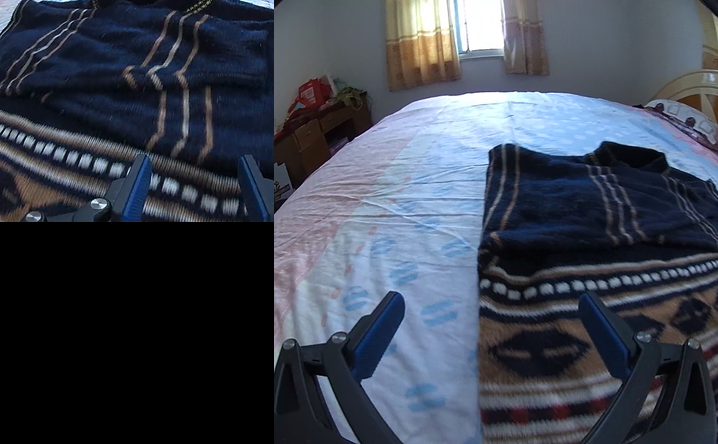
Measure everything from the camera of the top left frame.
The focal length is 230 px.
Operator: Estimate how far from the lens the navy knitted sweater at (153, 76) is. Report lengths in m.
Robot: Depth: 0.187 meters.
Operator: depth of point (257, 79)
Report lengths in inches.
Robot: Approximately 6.5 inches.
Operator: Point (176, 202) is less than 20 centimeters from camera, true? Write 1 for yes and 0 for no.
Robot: 1
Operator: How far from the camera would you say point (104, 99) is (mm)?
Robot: Roughly 185 millimeters.
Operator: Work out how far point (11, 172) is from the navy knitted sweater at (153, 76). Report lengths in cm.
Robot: That's roughly 14.8 centimeters.
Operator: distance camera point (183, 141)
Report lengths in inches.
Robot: It's 5.8 inches away.
